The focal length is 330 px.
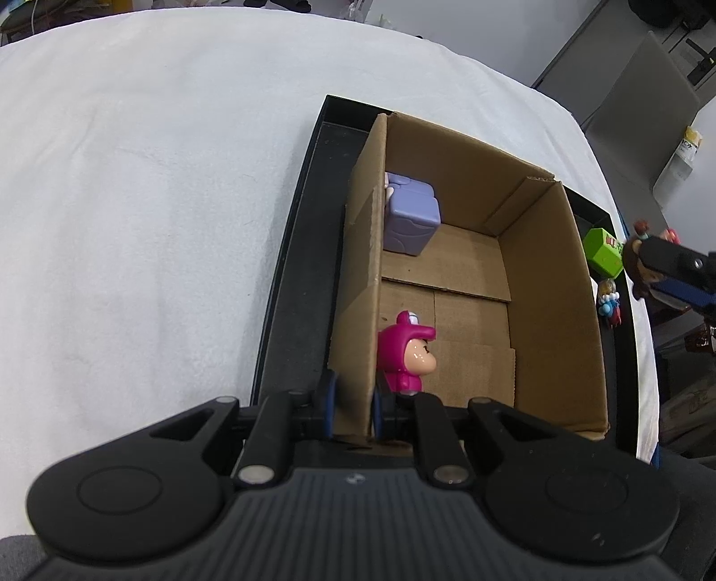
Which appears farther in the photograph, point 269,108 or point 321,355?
point 269,108

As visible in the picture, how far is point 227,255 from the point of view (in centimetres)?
22.3

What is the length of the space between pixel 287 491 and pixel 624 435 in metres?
0.397

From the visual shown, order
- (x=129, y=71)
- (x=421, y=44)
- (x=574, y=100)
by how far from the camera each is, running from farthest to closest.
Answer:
(x=574, y=100) > (x=421, y=44) > (x=129, y=71)

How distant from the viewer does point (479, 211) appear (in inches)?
9.87

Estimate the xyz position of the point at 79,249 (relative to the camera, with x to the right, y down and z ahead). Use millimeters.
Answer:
(-211, -38, 191)

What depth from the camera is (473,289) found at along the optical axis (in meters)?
0.251

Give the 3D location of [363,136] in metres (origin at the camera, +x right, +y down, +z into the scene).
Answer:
(0.009, -0.160, 0.301)

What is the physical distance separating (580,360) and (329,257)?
18.6cm

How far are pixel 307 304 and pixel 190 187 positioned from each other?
136 mm

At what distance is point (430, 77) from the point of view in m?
0.391

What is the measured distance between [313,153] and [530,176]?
0.595 feet

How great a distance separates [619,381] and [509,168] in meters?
0.286

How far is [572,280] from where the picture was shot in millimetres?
186

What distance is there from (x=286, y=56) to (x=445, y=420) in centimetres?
43.5

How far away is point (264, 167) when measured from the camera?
25.9 cm

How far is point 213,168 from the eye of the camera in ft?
0.809

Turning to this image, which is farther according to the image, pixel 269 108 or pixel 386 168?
pixel 269 108

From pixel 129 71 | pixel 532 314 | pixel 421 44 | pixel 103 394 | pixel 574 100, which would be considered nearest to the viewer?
pixel 103 394

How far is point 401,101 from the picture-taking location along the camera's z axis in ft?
1.144

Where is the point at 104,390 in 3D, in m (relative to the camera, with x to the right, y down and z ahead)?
(-0.162, 0.059, 0.168)

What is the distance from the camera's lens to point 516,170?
0.678 feet

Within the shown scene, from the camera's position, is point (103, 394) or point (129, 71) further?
point (129, 71)
